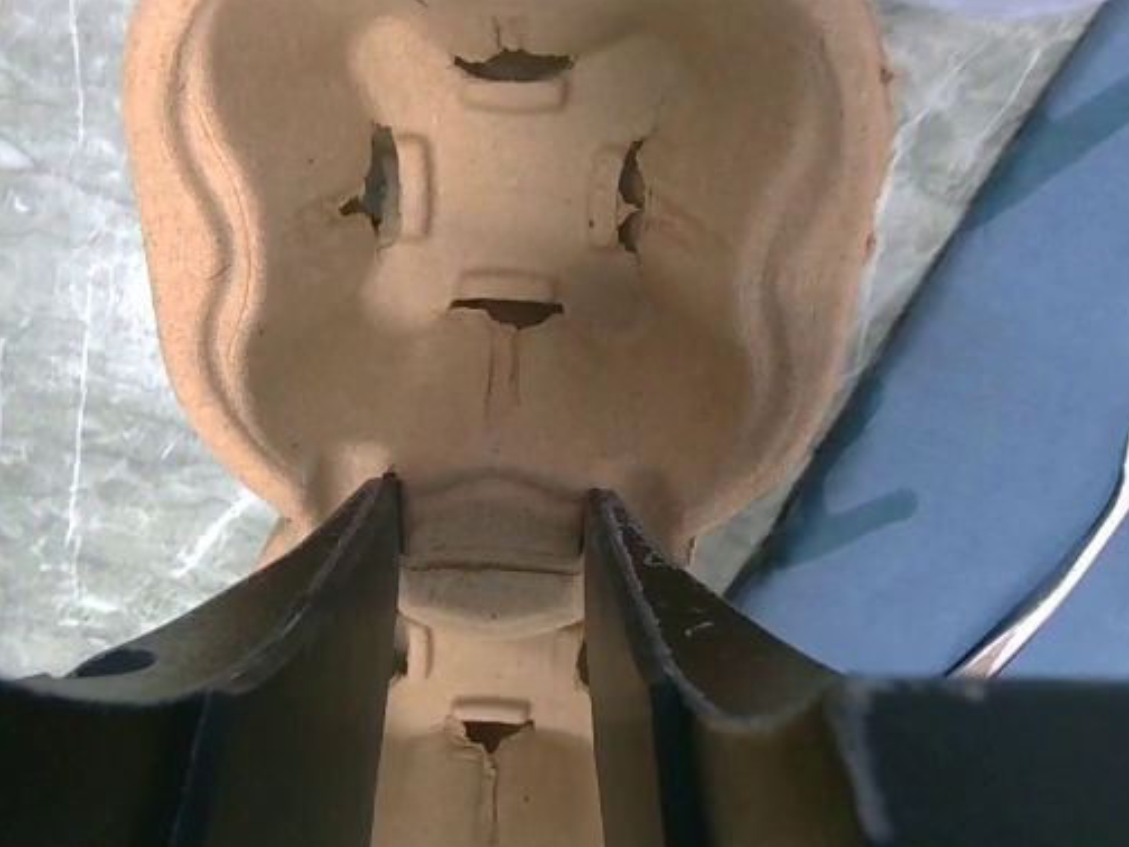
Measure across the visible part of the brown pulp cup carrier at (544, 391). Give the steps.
Actual span ≈ 10.5 cm
Opposite edges: (178, 391), (832, 391)
Apparent span = 832 - 178 = 654 px
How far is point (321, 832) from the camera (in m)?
0.087
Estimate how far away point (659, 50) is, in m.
0.143
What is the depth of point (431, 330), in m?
0.169
